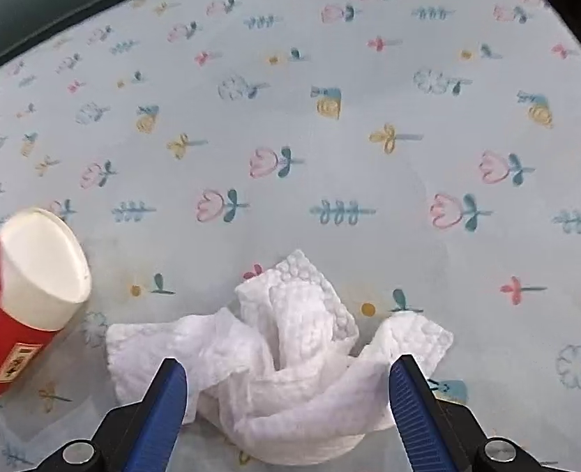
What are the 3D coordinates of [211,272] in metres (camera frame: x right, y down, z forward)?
(-0.032, 0.014, 0.171)

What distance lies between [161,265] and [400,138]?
4.52 inches

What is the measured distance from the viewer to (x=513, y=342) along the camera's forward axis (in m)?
0.133

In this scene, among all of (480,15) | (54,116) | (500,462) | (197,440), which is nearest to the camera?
(500,462)

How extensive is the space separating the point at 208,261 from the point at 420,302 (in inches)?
3.32

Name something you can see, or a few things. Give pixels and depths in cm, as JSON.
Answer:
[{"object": "crumpled white paper towel", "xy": [284, 371], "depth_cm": 12.0}, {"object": "pale blue flower-printed tablecloth", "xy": [354, 85], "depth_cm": 19.4}]

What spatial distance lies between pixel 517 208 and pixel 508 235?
0.013 metres

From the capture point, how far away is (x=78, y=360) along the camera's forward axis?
16.9cm

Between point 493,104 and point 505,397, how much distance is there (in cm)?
12.5

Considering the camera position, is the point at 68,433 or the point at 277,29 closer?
the point at 68,433

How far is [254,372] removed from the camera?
0.404ft

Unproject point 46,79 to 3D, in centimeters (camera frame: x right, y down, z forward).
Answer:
(-18.0, -11.9, 27.1)

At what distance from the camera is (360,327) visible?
0.149 m

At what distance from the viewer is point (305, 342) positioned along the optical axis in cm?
12.6

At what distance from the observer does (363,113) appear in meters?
0.186

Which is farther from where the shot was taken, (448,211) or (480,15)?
(480,15)

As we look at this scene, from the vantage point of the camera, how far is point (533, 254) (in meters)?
0.143

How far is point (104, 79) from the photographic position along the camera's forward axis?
247mm
